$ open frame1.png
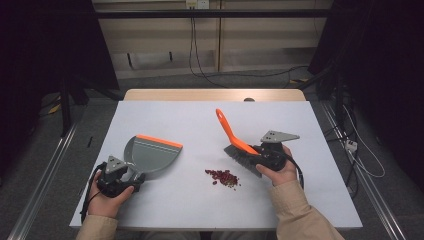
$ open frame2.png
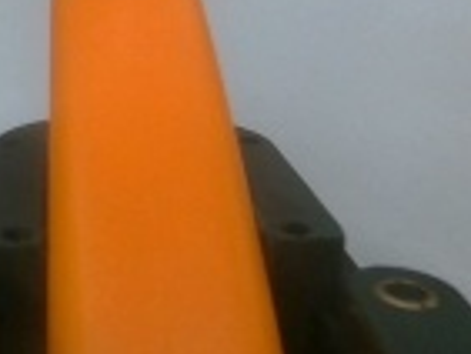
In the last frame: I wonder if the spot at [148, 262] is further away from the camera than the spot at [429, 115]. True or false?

false

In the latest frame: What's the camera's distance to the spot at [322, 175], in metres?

0.217 meters

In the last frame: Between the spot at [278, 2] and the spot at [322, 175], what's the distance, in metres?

0.086 meters

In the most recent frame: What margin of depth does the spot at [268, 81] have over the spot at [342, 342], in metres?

0.169 meters

